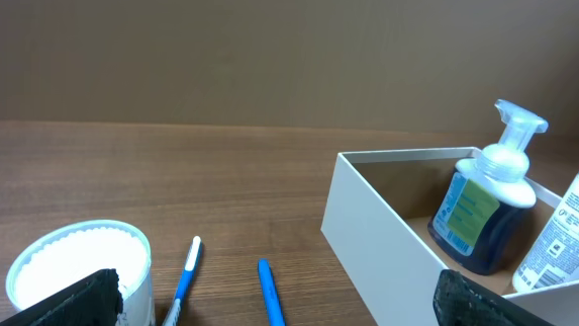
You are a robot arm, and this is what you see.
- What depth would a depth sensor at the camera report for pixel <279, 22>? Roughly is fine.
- About 21 inches
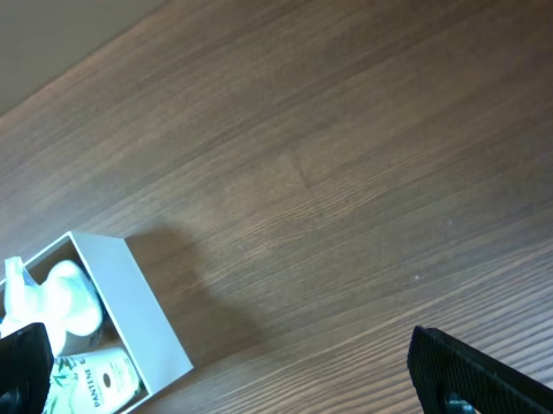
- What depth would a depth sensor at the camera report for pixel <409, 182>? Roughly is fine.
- About 17 inches
